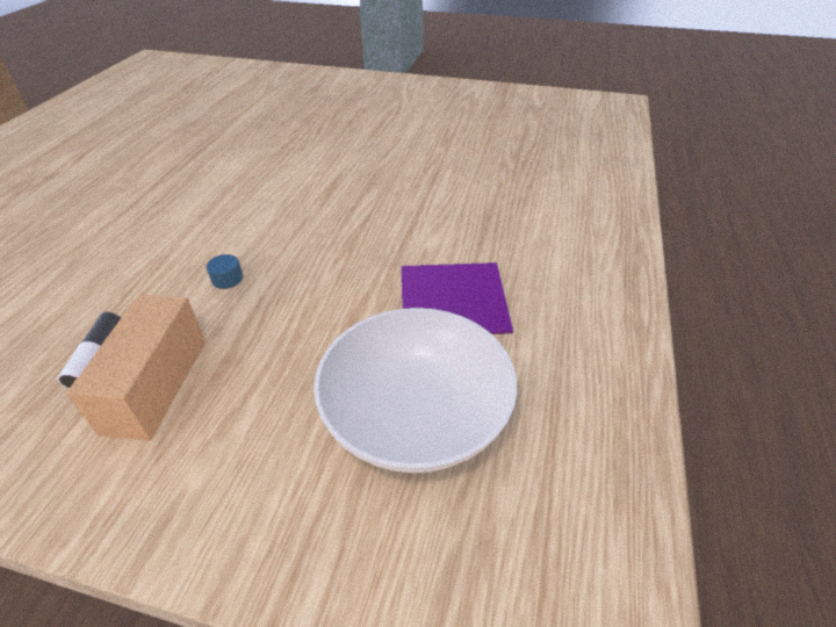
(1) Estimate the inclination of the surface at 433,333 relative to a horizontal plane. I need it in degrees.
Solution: About 54 degrees
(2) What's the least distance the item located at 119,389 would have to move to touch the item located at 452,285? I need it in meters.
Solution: About 0.171 metres
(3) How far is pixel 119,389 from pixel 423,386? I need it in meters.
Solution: About 0.215 metres
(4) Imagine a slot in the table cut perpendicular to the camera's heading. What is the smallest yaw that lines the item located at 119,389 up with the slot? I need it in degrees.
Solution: About 83 degrees
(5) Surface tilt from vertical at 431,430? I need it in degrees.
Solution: About 90 degrees
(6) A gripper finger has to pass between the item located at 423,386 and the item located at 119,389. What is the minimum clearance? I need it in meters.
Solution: About 0.118 metres
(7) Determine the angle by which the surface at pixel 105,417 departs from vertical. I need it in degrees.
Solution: About 0 degrees
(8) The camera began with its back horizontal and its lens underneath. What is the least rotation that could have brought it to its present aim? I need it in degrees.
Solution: About 46 degrees
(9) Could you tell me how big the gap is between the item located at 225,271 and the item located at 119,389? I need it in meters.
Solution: About 0.068 metres
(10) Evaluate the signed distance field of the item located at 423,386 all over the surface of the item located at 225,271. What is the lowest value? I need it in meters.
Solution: About 0.157 metres
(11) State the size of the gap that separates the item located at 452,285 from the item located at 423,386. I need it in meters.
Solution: About 0.021 metres
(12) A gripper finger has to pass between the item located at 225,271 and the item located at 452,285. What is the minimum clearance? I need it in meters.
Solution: About 0.155 metres
